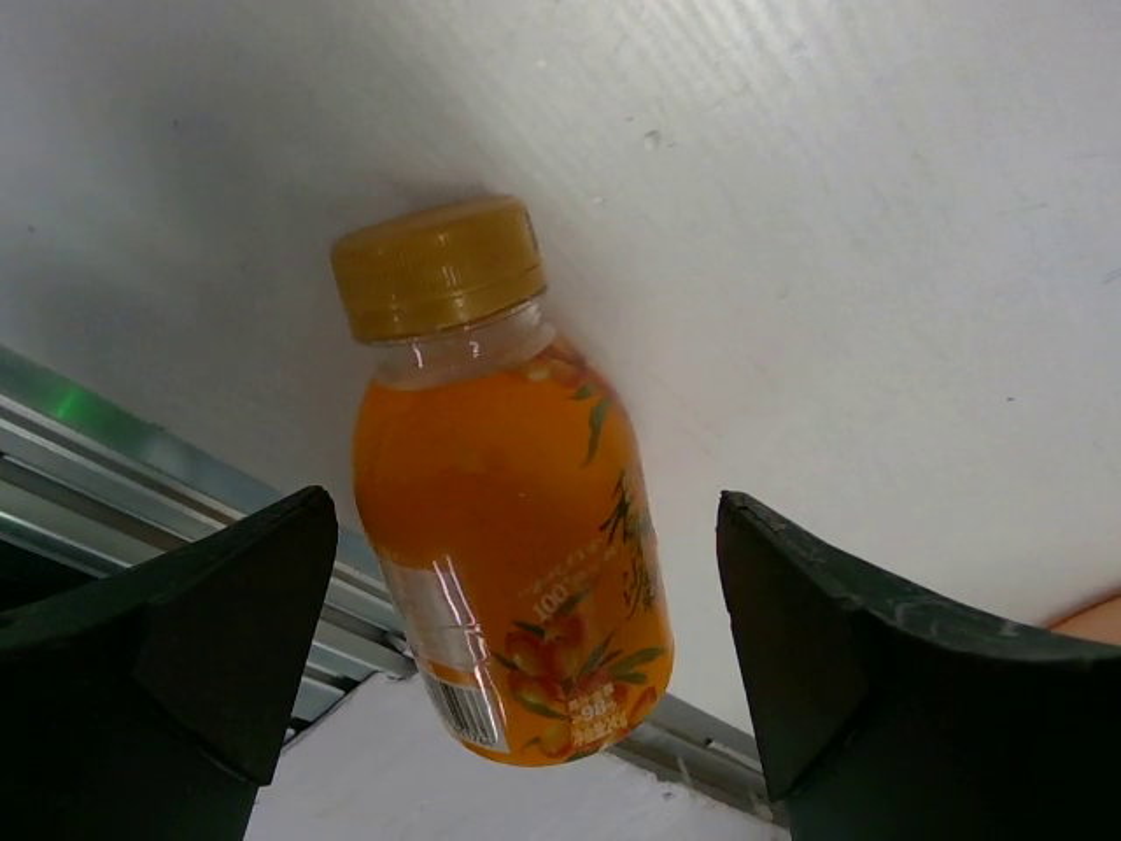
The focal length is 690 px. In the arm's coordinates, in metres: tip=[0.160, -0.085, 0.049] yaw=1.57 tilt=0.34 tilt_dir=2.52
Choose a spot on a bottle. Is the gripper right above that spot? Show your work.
Bottle: at (500, 491)
Spot straight below the gripper: (522, 504)
Error right in the image ≈ -0.006 m
Error up in the image ≈ 0.015 m
Image right, in the arm's axes = (cos(yaw), sin(yaw)) = (cos(1.57), sin(1.57)) = (0.001, 1.000)
Image up, in the arm's axes = (-sin(yaw), cos(yaw)) = (-1.000, 0.001)
Move = error right × image right + error up × image up = -0.006 × (0.001, 1.000) + 0.015 × (-1.000, 0.001) = (-0.015, -0.006) m
Target = tip + move = (0.160, -0.085) + (-0.015, -0.006) = (0.145, -0.091) m
Length of the move = √((-0.015)² + (-0.006)²) = 0.016 m
Lined up (within 0.02 m)? 0.016 < 0.02, so yes
